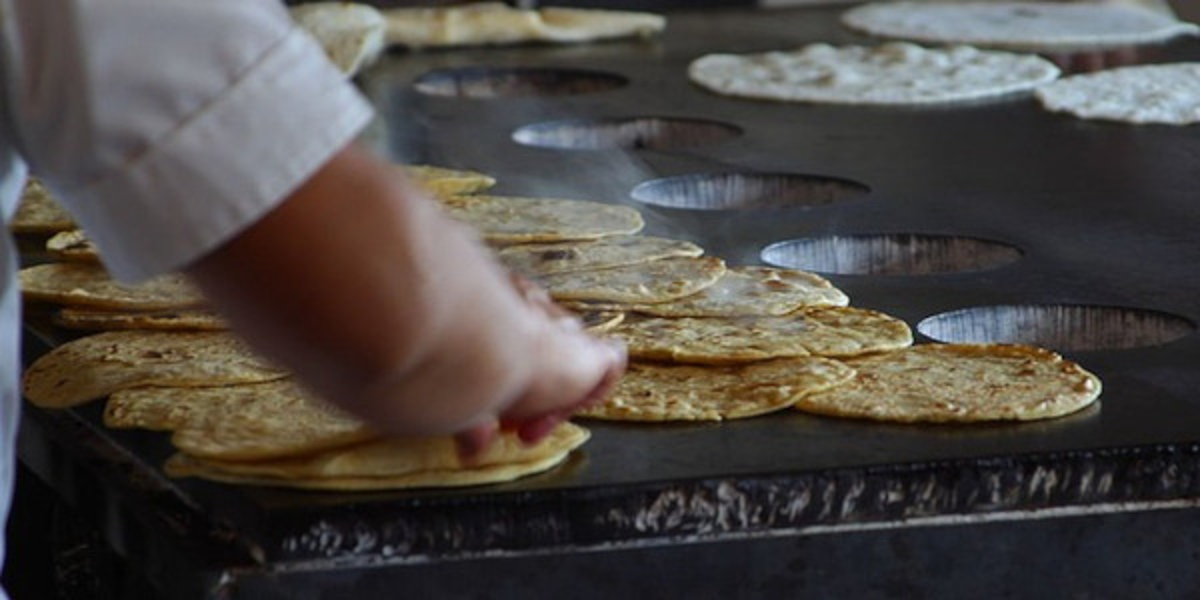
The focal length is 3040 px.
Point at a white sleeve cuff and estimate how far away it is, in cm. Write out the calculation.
Position in the image: (225, 165)
Edge pixels: (105, 253), (341, 77)
Apparent size = sqrt((341 - 105)**2 + (253 - 77)**2) = 294 px
Real size ~ 12.0 cm
Distance = focal length * real size / apparent size = 3040 * 12.0 / 294 = 124.1 cm
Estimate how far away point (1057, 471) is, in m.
1.577
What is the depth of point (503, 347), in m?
1.315
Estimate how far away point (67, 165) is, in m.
1.234
